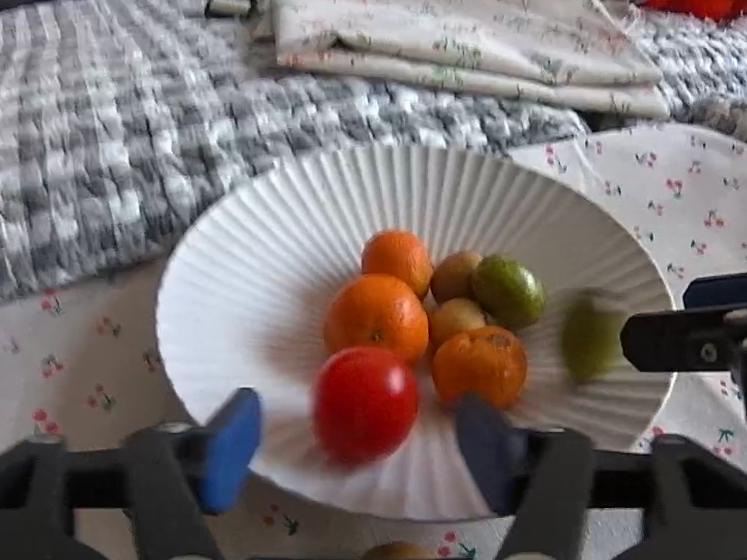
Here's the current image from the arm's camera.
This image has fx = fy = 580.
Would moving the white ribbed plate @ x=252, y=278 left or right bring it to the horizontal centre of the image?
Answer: right
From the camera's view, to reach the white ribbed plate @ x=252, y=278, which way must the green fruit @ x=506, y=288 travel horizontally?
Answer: left
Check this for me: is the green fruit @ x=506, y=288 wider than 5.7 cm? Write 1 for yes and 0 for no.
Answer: 0
